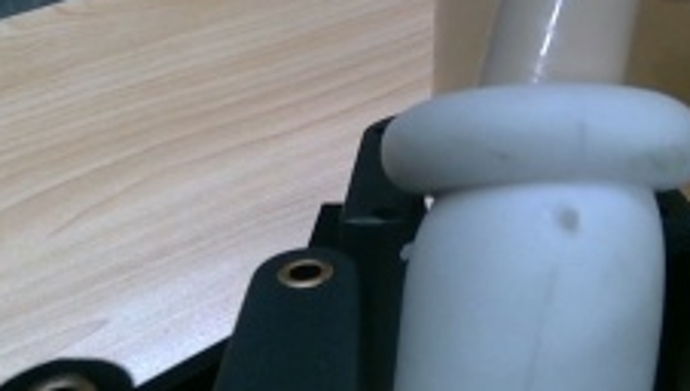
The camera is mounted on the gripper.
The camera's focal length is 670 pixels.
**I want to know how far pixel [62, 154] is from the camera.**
Approximately 31.2 centimetres.

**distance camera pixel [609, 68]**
Approximately 8.1 centimetres.

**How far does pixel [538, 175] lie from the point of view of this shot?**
Approximately 7.2 centimetres.

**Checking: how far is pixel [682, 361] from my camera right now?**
Approximately 7.8 centimetres.

